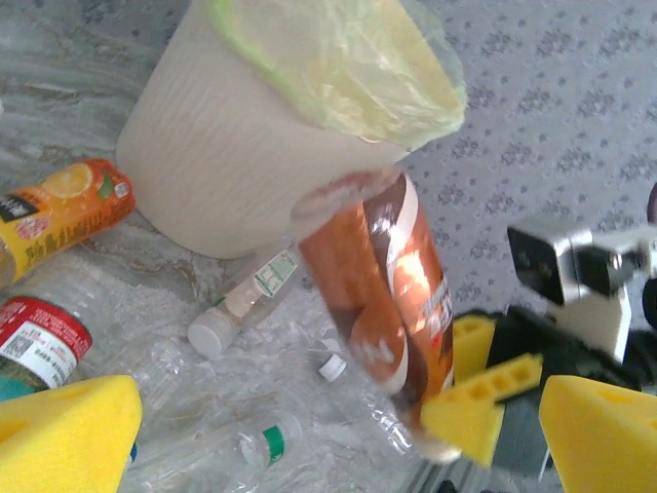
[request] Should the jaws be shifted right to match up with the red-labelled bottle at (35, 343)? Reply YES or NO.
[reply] NO
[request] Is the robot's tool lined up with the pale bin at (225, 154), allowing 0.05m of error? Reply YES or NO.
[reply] NO
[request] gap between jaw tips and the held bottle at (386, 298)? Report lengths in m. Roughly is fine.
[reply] It's 0.08m.
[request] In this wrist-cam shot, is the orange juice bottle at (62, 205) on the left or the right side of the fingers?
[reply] Left, no doubt.
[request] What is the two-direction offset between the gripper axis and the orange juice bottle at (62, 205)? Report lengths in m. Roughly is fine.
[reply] Move 0.22m left and 0.03m down.
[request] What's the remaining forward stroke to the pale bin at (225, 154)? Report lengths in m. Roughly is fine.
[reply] Around 0.28m to go.
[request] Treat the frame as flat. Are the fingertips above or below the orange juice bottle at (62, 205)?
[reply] In the frame, the fingertips are below the orange juice bottle at (62, 205).
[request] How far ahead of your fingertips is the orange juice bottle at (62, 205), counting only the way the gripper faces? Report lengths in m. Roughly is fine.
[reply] 0.22m or so.
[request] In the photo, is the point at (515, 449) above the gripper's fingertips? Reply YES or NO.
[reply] NO.
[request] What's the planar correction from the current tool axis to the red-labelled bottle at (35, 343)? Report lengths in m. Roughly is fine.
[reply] Shift 0.19m left and 0.09m down.
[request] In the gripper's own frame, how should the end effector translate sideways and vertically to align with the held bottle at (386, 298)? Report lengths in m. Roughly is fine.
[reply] Shift 0.02m right and 0.02m down.
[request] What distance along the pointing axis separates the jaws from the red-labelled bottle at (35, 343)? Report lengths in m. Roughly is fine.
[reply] Around 0.13m forward.
